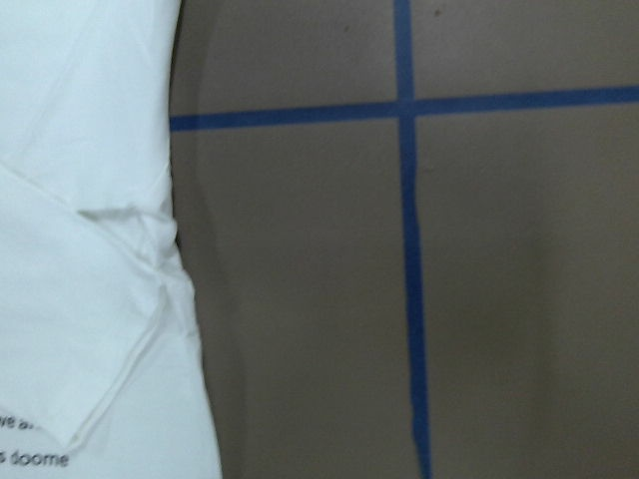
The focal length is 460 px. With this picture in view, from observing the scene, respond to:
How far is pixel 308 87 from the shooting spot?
281 mm

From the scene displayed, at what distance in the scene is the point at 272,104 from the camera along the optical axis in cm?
28.3

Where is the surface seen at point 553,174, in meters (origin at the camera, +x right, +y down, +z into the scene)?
(0.133, -0.037, 0.264)

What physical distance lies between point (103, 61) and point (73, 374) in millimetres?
197

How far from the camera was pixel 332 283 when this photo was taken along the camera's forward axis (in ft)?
0.903

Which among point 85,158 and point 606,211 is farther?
point 85,158

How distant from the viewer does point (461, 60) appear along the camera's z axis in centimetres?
27.2

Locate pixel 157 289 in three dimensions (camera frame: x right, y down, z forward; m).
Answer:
(-0.098, 0.031, 0.277)

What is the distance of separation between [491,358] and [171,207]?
0.208 metres

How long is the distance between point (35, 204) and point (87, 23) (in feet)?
0.395

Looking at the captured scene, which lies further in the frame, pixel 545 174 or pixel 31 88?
pixel 31 88

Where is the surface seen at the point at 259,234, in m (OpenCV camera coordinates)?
(-0.038, -0.002, 0.281)

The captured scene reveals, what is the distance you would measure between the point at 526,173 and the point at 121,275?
249 mm

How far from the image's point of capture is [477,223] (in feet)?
0.878

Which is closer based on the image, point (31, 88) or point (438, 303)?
point (438, 303)

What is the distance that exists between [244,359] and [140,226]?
10.3 centimetres

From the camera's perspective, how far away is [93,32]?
11.56 inches

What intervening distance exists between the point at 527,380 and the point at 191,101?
0.261 m

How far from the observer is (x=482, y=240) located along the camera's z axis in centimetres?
26.7

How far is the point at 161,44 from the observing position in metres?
0.284

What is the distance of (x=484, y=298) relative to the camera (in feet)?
0.872
